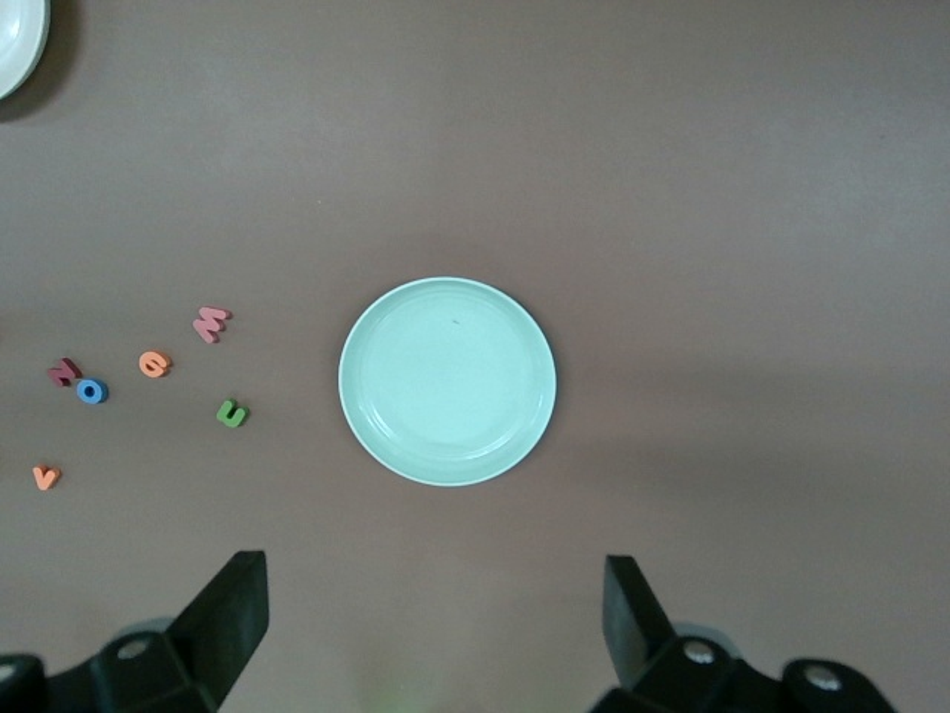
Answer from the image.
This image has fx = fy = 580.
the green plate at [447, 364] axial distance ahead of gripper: 38.2 cm
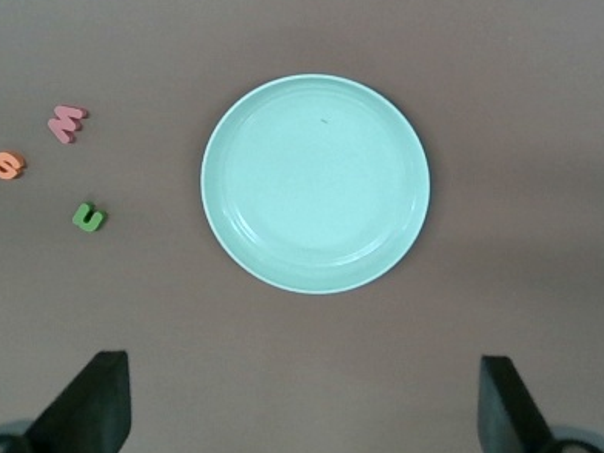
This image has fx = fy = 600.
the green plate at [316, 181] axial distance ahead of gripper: 37.6 cm
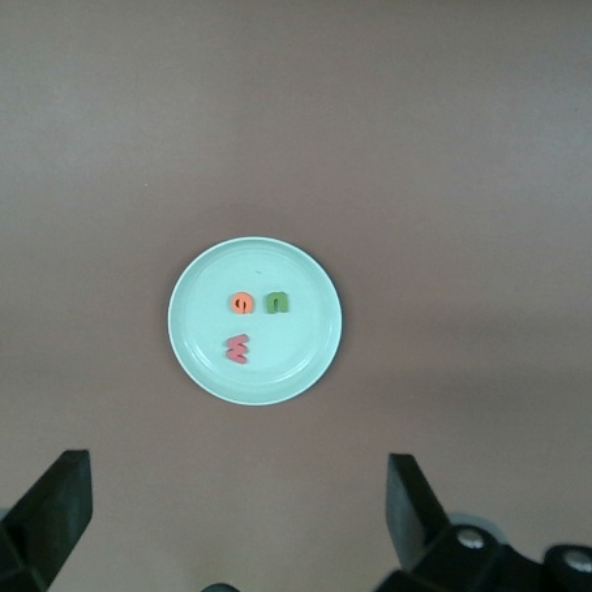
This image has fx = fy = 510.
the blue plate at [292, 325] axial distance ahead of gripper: 43.2 cm
